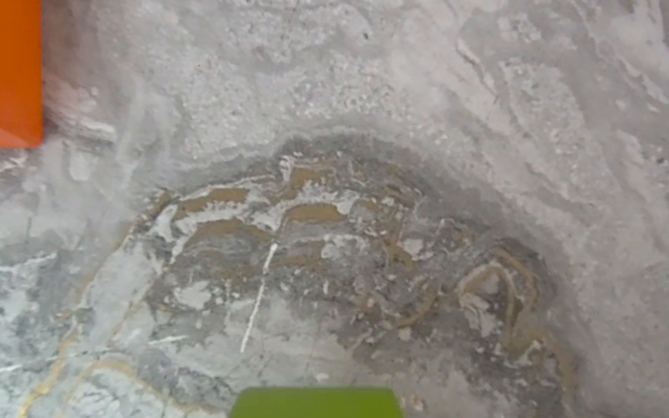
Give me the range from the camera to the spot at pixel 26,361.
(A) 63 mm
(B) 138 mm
(B) 138 mm
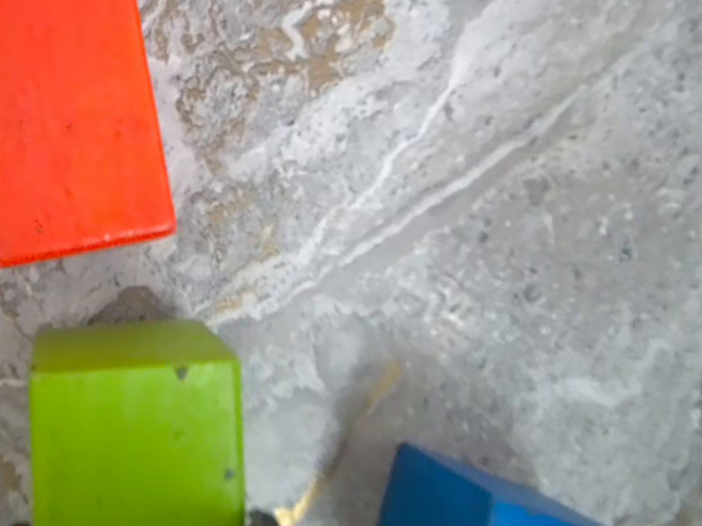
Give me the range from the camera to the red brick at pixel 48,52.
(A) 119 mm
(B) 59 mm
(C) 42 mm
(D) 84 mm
(D) 84 mm
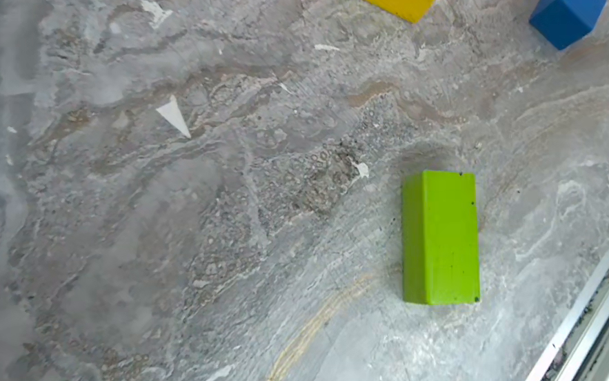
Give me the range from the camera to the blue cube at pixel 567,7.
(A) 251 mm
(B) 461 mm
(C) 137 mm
(A) 251 mm
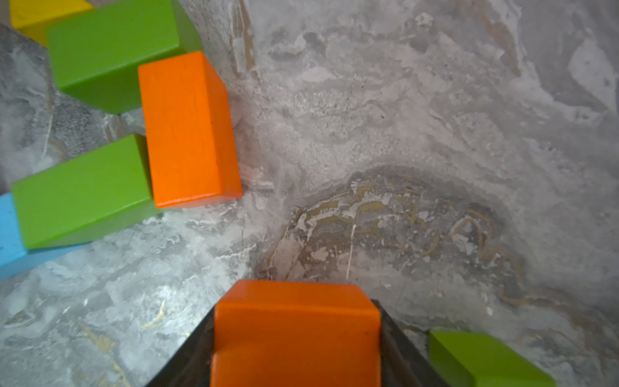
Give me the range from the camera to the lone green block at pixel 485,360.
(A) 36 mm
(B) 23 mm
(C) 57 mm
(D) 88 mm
(D) 88 mm
